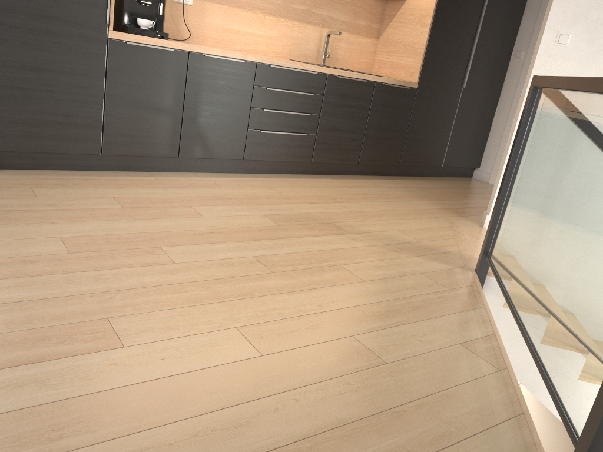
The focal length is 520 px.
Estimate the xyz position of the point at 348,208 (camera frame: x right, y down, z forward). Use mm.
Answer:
(312, -116, 3476)

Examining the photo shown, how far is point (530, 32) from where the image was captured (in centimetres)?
495

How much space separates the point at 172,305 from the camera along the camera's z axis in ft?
6.03

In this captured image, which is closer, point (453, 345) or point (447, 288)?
point (453, 345)

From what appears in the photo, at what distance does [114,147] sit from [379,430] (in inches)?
99.7

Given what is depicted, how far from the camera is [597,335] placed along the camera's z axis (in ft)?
4.36

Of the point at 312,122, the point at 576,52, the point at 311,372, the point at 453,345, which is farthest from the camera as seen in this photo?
the point at 312,122

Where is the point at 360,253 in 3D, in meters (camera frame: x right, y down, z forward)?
(0.30, 0.14, 2.68)

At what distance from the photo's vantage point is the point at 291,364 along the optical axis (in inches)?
63.8

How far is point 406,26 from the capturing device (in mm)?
4583

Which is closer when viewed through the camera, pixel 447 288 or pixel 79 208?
pixel 447 288

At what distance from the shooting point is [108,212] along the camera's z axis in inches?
103

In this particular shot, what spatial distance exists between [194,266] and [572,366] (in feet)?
4.67

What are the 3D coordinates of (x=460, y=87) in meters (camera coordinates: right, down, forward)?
(1.48, -1.29, 4.86)

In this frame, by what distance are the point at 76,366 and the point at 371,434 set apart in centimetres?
82

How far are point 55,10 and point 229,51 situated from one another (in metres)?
1.07

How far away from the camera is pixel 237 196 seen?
3.30m

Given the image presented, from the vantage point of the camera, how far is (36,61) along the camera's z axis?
9.35 feet

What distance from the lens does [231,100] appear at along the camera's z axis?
3587 mm

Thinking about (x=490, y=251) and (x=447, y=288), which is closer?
(x=447, y=288)

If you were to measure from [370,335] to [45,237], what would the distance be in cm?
141

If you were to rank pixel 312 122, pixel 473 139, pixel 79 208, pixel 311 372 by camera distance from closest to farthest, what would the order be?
1. pixel 311 372
2. pixel 79 208
3. pixel 312 122
4. pixel 473 139

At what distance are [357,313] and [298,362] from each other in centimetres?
46
